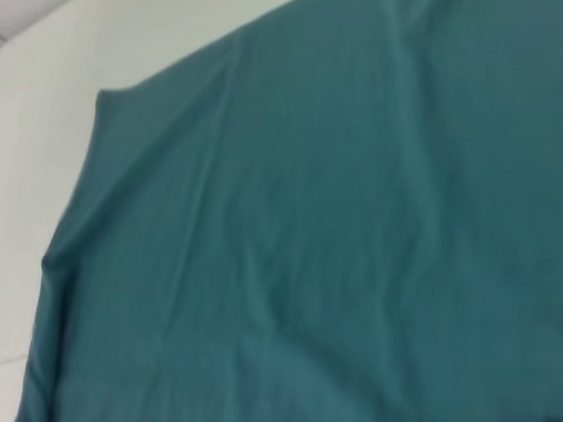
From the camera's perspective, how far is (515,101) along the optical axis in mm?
367

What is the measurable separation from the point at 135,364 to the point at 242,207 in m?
0.130

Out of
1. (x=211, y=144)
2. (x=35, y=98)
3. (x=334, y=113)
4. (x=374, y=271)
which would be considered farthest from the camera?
(x=35, y=98)

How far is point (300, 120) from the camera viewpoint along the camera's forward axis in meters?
0.484

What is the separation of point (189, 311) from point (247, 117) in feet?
0.565

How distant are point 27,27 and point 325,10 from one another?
0.653 meters

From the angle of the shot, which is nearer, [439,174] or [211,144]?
[439,174]

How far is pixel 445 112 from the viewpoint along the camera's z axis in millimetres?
396

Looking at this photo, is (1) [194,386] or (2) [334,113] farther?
(2) [334,113]

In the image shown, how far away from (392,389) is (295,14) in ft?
1.216

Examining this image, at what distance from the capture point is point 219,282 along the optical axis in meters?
0.440

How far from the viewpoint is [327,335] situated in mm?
359

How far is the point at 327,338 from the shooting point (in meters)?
0.358

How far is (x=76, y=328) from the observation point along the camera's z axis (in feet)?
1.684

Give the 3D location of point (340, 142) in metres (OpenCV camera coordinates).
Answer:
(0.041, -0.047, 0.441)

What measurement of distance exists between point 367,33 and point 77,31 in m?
0.542

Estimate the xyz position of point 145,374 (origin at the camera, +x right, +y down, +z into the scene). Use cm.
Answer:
(-9.0, 10.8, 43.6)

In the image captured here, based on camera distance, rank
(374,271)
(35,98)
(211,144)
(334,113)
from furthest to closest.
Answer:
(35,98) → (211,144) → (334,113) → (374,271)

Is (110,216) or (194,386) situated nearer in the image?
(194,386)

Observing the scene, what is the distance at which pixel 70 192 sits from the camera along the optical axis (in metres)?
0.648

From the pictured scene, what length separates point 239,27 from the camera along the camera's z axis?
2.048 feet

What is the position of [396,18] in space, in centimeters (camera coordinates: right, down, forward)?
(8.6, -14.4, 48.2)

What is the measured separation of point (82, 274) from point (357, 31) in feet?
0.986
